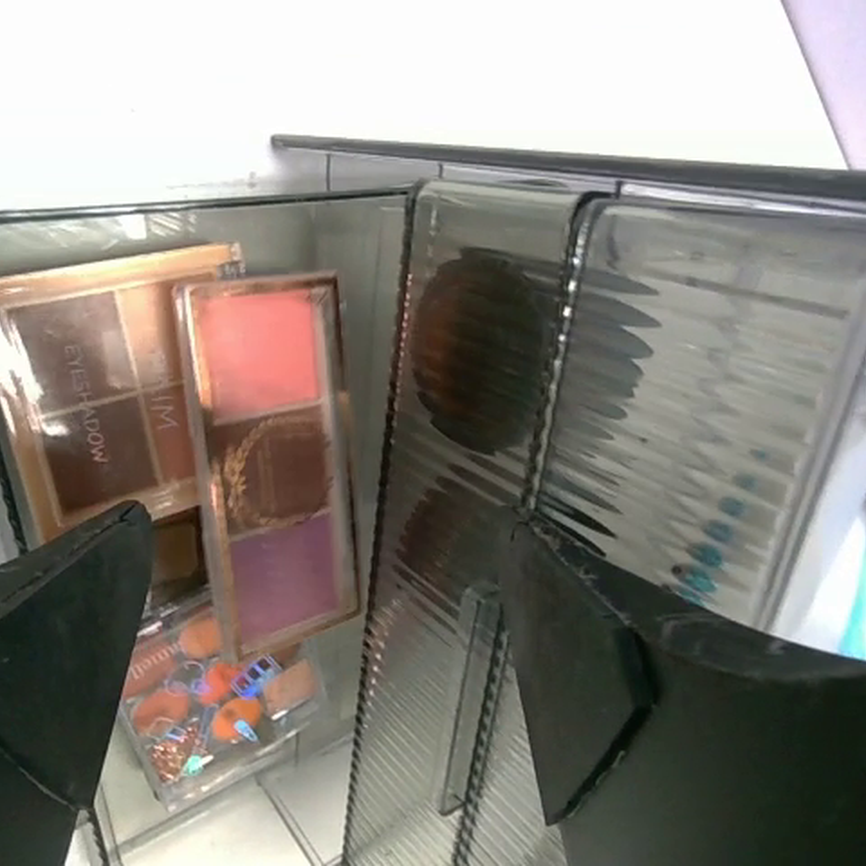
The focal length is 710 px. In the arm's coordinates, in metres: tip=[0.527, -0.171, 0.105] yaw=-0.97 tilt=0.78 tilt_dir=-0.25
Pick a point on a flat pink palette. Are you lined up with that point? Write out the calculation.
Flat pink palette: at (267, 460)
Where the gripper would land, going straight down: (220, 448)
Offset right in the picture ≈ 0.013 m
Offset up in the picture ≈ -0.006 m
Picture right, in the arm's axes = (cos(yaw), sin(yaw)) = (cos(-0.97), sin(-0.97)) = (0.565, -0.825)
Picture up, in the arm's axes = (-sin(yaw), cos(yaw)) = (0.825, 0.565)
Move = offset right * picture right + offset up * picture up = 0.013 * (0.565, -0.825) + (-0.006) * (0.825, 0.565) = (0.002, -0.014) m
Goal = tip + move = (0.527, -0.171) + (0.002, -0.014) = (0.529, -0.185) m
Length of the move = sqrt(0.002^2 + (-0.014)^2) = 0.014 m
Lined up (within 0.02 m)? 0.014 < 0.02, so yes
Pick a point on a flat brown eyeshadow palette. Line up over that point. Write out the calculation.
Flat brown eyeshadow palette: at (91, 408)
Where the gripper would land, going straight down: (220, 448)
Offset right in the picture ≈ -0.027 m
Offset up in the picture ≈ 0.012 m
Picture right, in the arm's axes = (cos(yaw), sin(yaw)) = (cos(-0.97), sin(-0.97)) = (0.565, -0.825)
Picture up, in the arm's axes = (-sin(yaw), cos(yaw)) = (0.825, 0.565)
Move = offset right * picture right + offset up * picture up = -0.027 * (0.565, -0.825) + 0.012 * (0.825, 0.565) = (-0.005, 0.029) m
Goal = tip + move = (0.527, -0.171) + (-0.005, 0.029) = (0.522, -0.142) m
Length of the move = sqrt((-0.005)^2 + 0.029^2) = 0.029 m
Lined up to begin with (within 0.02 m)? 0.029 >= 0.02, so no
